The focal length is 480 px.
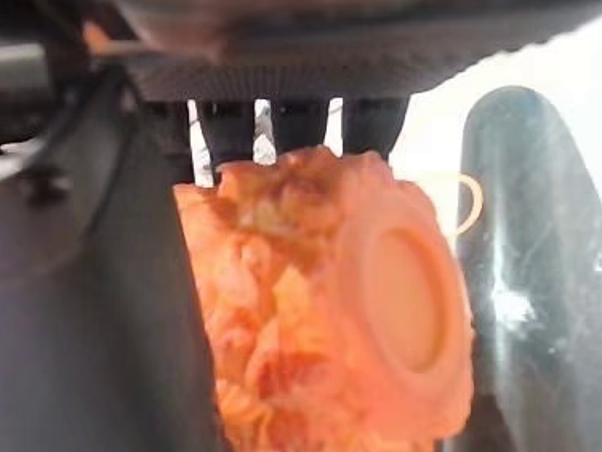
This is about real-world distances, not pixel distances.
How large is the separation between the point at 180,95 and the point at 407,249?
6.4 centimetres

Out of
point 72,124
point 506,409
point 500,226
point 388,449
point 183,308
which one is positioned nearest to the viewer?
point 72,124

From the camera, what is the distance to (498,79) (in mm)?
320

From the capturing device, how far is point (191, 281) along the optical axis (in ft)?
0.249

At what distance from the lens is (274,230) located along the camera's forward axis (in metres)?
0.110

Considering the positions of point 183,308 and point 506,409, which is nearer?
point 183,308

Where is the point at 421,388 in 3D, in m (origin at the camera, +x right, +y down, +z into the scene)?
(0.026, 0.036, 0.108)

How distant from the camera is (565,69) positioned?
11.14 inches

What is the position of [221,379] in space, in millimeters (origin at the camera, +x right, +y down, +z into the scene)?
(-16, 31, 95)

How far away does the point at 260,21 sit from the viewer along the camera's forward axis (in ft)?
0.167

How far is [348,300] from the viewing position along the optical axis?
10.3 cm

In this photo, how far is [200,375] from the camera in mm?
78

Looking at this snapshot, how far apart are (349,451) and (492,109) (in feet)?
0.832

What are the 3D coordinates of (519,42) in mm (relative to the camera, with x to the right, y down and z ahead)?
(27, -23, 65)

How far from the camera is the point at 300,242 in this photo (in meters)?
0.109

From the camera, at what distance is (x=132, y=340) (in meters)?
0.060

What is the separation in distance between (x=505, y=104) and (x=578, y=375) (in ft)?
0.587

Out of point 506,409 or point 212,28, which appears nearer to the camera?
point 212,28

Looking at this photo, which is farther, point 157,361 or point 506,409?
point 506,409

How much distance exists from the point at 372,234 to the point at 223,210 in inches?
1.37

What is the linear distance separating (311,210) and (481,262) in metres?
0.139

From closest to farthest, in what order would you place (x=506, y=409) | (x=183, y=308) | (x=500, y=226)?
(x=183, y=308)
(x=506, y=409)
(x=500, y=226)

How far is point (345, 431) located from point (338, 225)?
4.4 centimetres
